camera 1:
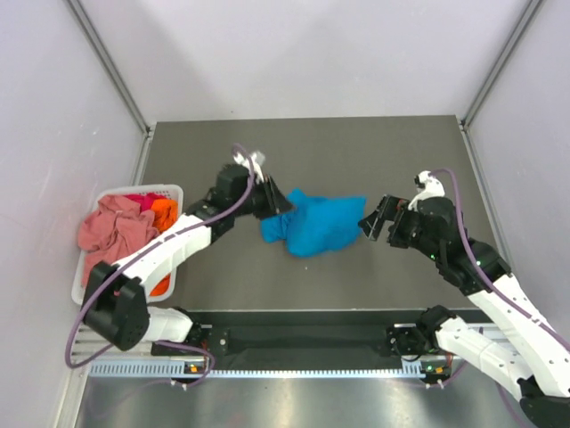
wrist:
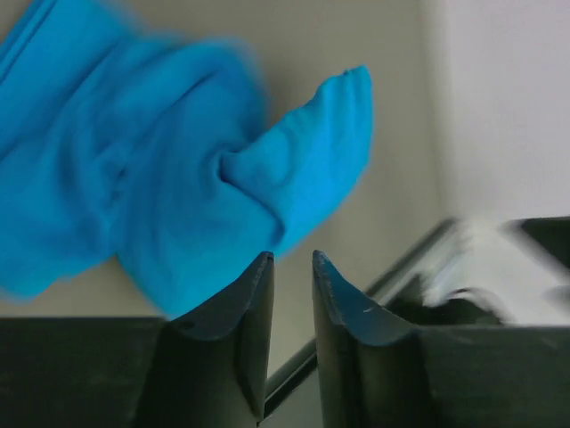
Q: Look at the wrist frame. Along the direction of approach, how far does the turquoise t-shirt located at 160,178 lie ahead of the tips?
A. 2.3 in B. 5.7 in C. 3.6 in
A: C
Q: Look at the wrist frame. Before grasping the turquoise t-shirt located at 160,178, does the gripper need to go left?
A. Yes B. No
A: A
